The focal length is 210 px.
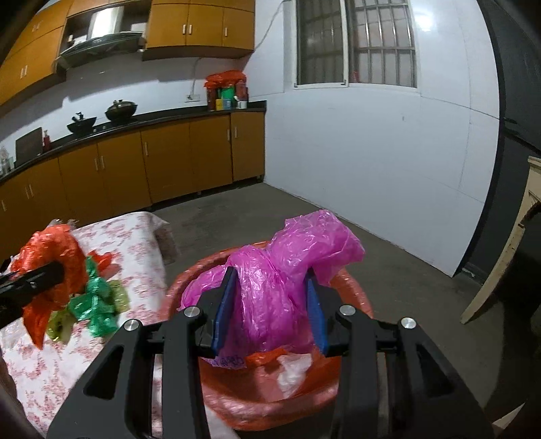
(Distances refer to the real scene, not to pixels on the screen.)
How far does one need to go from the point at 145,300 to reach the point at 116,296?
0.049 meters

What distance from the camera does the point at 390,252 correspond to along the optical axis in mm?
1139

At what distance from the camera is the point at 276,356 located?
0.728 ft

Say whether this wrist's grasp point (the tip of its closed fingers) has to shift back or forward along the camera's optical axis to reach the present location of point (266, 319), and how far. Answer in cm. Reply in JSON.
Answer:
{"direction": "back", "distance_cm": 2.9}

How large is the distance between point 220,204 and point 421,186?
1.516m

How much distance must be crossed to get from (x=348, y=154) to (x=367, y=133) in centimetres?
21.3

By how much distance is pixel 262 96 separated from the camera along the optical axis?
5.953ft

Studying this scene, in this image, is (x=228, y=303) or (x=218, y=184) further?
(x=218, y=184)

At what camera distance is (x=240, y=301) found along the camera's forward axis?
0.106 meters

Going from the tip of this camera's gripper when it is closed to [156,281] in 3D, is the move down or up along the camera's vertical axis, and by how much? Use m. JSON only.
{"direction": "down", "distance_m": 0.067}

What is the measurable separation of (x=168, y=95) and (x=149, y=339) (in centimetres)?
232.7

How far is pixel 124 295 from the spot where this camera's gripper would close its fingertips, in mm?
258

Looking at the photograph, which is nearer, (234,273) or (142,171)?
(234,273)

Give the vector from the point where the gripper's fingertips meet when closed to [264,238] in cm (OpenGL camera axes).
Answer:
(-4.1, -8.2, -118.1)

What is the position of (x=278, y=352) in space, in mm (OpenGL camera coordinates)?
(10, -168, -226)

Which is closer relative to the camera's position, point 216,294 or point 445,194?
point 216,294

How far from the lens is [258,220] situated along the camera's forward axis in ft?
4.945

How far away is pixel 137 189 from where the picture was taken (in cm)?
143.8

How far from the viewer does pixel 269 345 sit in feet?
0.321

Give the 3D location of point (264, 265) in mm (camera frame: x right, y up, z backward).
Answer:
(-4, -27, -120)

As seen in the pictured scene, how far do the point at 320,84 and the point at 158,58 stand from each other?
1636mm

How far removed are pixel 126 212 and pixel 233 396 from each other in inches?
69.05

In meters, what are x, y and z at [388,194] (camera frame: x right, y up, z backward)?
(0.734, 0.157, -1.150)

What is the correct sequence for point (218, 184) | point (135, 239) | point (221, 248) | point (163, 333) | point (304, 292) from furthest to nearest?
point (218, 184)
point (221, 248)
point (135, 239)
point (304, 292)
point (163, 333)

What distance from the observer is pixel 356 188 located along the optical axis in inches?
52.86

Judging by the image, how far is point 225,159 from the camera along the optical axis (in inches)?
72.22

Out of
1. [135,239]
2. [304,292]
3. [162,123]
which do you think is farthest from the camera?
[162,123]
